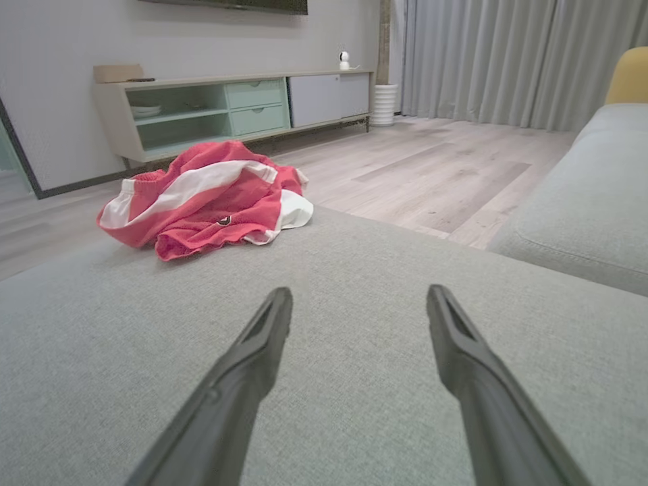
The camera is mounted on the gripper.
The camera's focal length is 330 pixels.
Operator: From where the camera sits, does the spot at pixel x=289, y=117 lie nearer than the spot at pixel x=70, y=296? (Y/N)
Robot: N
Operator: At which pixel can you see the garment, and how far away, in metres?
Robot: x=203, y=196, 0.4 metres
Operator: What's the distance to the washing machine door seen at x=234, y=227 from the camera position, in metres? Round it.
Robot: I don't see the washing machine door anywhere in the frame.
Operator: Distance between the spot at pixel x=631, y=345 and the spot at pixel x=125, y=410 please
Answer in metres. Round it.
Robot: 0.4 metres
